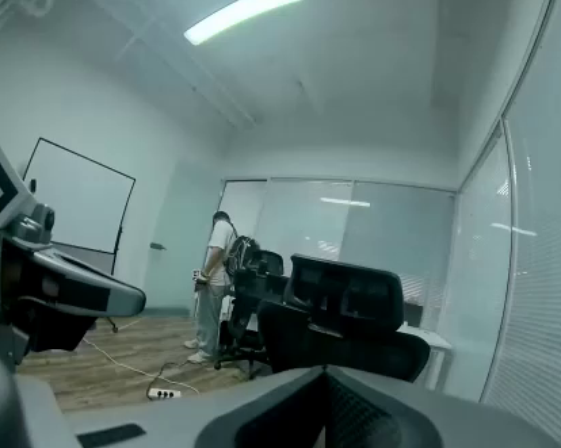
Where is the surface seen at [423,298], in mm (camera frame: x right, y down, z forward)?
(1502, 750, 1724)

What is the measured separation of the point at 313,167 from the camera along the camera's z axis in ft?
9.74

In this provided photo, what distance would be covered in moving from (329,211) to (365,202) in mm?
465

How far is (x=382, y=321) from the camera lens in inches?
16.09

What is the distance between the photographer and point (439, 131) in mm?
2232

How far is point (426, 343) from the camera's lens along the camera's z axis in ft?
1.14

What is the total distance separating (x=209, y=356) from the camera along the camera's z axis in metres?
1.85

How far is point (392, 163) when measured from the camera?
2.41 m

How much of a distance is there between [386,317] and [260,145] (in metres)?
3.67

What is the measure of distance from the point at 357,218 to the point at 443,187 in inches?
44.85

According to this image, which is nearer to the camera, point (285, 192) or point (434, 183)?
point (434, 183)

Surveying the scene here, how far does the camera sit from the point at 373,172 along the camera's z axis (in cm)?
249.8

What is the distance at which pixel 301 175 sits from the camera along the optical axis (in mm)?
3015

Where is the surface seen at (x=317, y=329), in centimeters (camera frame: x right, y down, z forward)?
(8.4, 25.3, 44.3)

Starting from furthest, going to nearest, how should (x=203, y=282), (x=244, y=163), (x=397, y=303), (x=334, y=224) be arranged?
1. (x=244, y=163)
2. (x=334, y=224)
3. (x=203, y=282)
4. (x=397, y=303)

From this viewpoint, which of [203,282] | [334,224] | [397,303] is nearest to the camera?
[397,303]

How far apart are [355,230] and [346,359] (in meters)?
2.09

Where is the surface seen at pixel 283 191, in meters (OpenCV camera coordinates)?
(0.044, -0.480, 3.081)

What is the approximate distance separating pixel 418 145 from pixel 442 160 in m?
0.38

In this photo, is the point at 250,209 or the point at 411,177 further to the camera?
the point at 250,209

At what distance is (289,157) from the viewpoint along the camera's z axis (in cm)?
324.8

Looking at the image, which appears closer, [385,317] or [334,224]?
[385,317]

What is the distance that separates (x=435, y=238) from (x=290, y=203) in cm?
194.1
